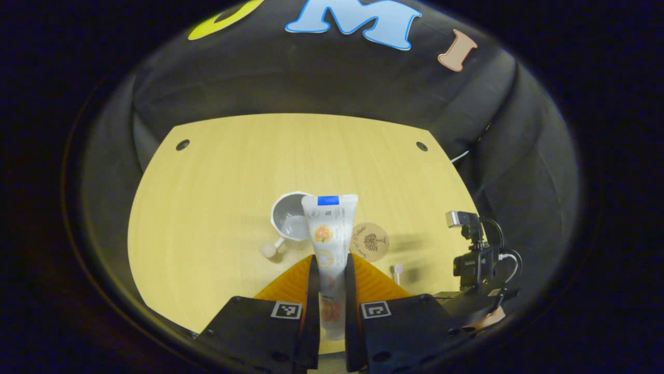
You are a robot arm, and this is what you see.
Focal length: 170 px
Prompt: How far does the camera sit from the spot at pixel 264,212?
Response: approx. 32.9cm

Prompt: How far does the camera sit from the coaster near 369,241?
Response: approx. 31.6cm

Prompt: How far does the camera sit from the worktop near 218,218?
Response: approx. 29.5cm

Prompt: How far does the camera sit from the toothpaste near 329,234?
Response: approx. 12.6cm

Prompt: How far does the camera sit from the spot at pixel 389,99?
Response: approx. 56.9cm

Prompt: How far does the camera sit from the spot at pixel 420,195?
Response: approx. 43.4cm

Prompt: what's the real distance the spot at pixel 367,266 to the worktop near 218,218
Response: approx. 32.5cm

Prompt: Taking depth into account, what's the distance between the coaster near 369,241 and the spot at pixel 367,180?
Response: approx. 18.5cm

